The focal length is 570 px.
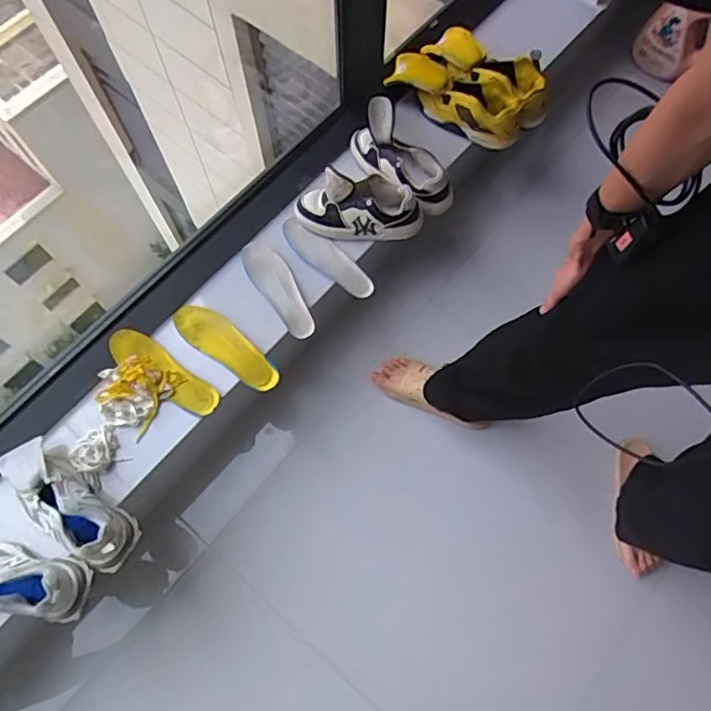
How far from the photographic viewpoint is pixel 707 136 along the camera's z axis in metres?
0.508

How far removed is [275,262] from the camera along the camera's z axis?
4.193ft

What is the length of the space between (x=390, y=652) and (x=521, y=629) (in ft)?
1.157

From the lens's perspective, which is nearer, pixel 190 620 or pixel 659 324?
pixel 659 324

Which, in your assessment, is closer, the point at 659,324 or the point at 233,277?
the point at 659,324

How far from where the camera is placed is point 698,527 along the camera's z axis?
80.4cm

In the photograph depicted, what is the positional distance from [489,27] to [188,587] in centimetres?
172.3

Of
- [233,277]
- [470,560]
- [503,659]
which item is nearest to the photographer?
[233,277]

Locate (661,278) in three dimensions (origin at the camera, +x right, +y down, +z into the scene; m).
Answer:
(0.378, -0.095, 0.703)

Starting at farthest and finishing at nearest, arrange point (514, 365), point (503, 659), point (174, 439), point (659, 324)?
point (503, 659), point (174, 439), point (514, 365), point (659, 324)

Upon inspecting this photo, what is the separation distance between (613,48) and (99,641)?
2668 mm

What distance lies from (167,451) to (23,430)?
0.297 m

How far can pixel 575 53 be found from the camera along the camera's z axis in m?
1.583

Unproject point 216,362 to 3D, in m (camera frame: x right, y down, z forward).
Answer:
(-0.292, 0.015, 1.201)

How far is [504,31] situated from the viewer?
1.531 metres

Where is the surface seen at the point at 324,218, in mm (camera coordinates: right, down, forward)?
(-68, -305, 1268)

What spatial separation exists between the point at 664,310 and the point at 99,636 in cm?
227.4

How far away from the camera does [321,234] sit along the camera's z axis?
50.97 inches

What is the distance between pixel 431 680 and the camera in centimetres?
147.4

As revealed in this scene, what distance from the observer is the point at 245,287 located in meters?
1.262

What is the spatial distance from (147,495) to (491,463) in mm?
1005

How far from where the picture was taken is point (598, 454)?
5.414 feet

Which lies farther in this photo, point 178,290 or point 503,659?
point 503,659
